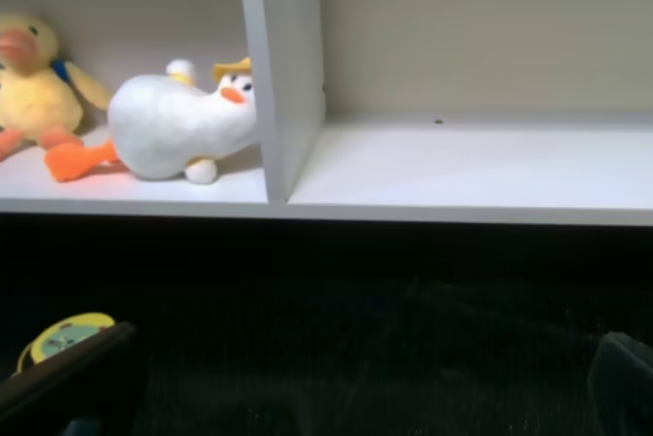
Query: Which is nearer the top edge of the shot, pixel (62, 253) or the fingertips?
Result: Pixel (62, 253).
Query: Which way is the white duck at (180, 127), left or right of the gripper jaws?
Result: left
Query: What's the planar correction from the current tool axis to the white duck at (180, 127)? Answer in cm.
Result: left 13.8, then down 4.4
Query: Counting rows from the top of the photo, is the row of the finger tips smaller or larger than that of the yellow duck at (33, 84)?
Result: Larger.
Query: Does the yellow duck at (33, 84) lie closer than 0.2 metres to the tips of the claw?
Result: No.
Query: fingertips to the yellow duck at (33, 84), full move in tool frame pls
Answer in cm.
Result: left 29.3, then down 3.5, then forward 31.8
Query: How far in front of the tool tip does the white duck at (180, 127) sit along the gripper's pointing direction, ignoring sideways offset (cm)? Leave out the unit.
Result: 24.0
